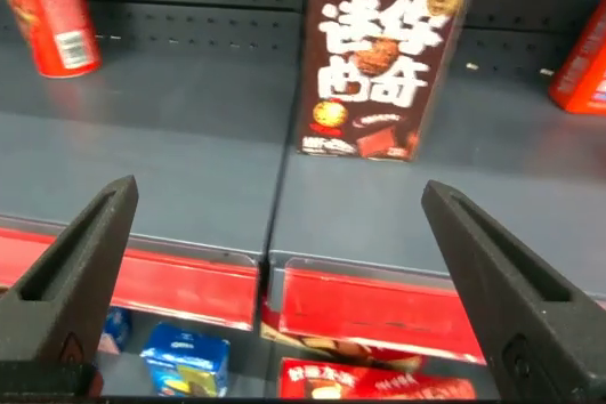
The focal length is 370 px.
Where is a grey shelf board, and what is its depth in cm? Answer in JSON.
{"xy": [15, 139], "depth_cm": 31.3}
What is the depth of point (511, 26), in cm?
38.4
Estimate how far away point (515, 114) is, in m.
0.349
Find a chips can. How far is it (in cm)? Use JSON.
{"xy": [54, 19], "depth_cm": 36.2}
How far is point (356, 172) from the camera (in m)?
0.283
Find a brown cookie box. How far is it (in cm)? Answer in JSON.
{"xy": [380, 37], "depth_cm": 23.7}
